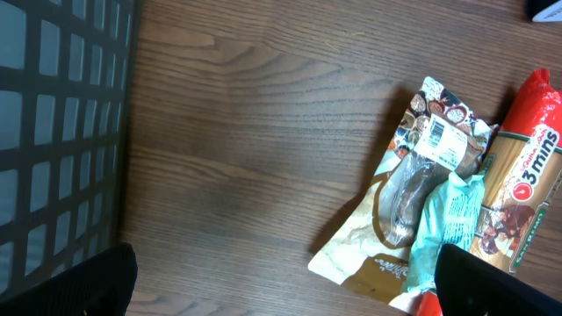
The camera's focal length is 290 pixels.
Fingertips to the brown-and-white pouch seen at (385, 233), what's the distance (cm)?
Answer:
21.7 cm
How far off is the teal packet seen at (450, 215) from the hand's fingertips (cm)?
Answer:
22.8 cm
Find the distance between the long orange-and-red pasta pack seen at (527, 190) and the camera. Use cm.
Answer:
27.1 cm
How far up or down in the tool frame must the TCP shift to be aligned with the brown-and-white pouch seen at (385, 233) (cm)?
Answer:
Down by 11.8 cm
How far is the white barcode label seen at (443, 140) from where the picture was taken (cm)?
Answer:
26.8 cm
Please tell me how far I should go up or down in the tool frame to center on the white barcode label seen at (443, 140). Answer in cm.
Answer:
Down by 3.0 cm
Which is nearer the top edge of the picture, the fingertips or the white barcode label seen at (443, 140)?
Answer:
The white barcode label seen at (443, 140)
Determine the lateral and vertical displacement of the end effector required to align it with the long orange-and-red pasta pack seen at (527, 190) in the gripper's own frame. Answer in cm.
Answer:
Right by 23.6 cm, down by 7.4 cm
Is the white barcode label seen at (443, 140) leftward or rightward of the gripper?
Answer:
Right
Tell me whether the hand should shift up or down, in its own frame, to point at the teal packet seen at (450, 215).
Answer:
Down
